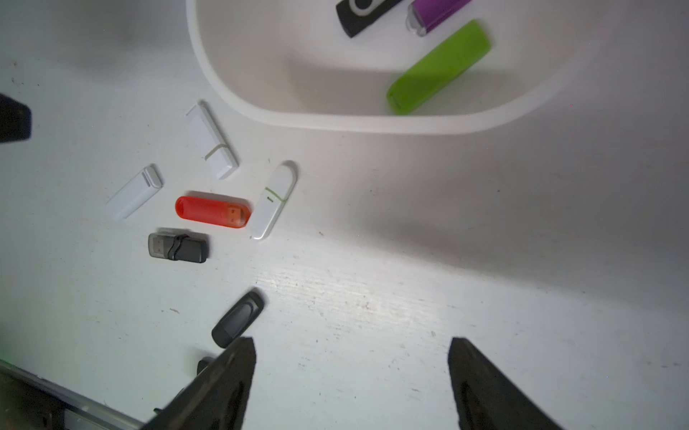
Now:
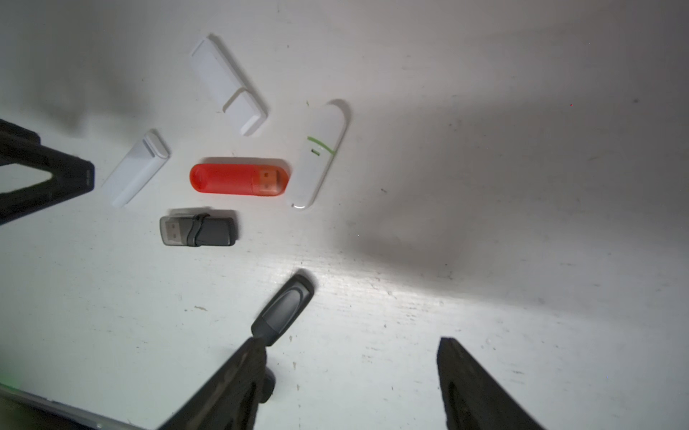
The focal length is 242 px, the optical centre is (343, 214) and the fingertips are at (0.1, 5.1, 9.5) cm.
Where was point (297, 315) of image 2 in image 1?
[248, 325]
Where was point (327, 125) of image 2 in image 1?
[280, 181]
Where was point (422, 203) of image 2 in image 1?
[349, 247]
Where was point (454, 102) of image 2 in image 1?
[374, 174]
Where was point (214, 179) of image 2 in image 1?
[193, 209]
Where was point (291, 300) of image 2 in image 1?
[244, 312]
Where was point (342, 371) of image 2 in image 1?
[282, 376]
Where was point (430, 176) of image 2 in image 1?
[355, 227]
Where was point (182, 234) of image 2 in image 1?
[165, 249]
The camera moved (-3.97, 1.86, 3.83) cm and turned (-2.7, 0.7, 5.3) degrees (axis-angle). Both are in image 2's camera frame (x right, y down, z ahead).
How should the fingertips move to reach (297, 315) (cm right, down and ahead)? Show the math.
In image 1: (248, 325)
Lens distortion: small
With the camera's turn undone = (248, 325) rotated by (2.7, -0.7, -5.3) degrees = (257, 320)
Parallax in x = 257 − 297 = -40 px
Pixels from centre = 257 − 343 = -86 px
Depth = (focal length × move right − pixels from centre × move ahead) / parallax = (242 × (-3.97) − (-86) × 3.83) / (-40) = (-960.74 − (-329.38)) / (-40) = -631.36 / (-40) = 15.8 cm
Right of the camera ≈ -3.0 cm
Down from the camera ≈ 6.2 cm
Offset = (right, down, depth) − fingertips = (-3.0, 6.2, 15.8) − (0.1, 5.1, 9.5) = (-3.1, 1.1, 6.3) cm
Between the fingers? no
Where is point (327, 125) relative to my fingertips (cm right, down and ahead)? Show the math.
In image 1: (280, 181)
Lens distortion: small
With the camera's turn undone = (280, 181) rotated by (2.7, -0.7, -5.3) degrees = (273, 175)
Parallax in x = 273 − 327 = -54 px
Pixels from centre = 273 − 343 = -70 px
Depth = (focal length × move right − pixels from centre × move ahead) / parallax = (242 × (-3.97) − (-70) × 3.83) / (-54) = (-960.74 − (-268.1)) / (-54) = -692.64 / (-54) = 12.8 cm
Right of the camera ≈ -0.8 cm
Down from the camera ≈ -4.4 cm
Offset = (right, down, depth) − fingertips = (-0.8, -4.4, 12.8) − (0.1, 5.1, 9.5) = (-0.9, -9.5, 3.3) cm
Between the fingers? no
